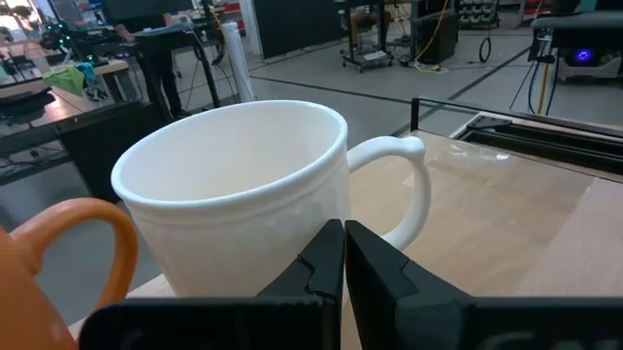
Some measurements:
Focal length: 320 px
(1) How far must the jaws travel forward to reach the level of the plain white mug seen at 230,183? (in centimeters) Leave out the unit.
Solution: 4.9
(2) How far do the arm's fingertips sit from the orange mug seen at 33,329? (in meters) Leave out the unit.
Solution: 0.088
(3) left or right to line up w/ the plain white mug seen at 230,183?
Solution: left
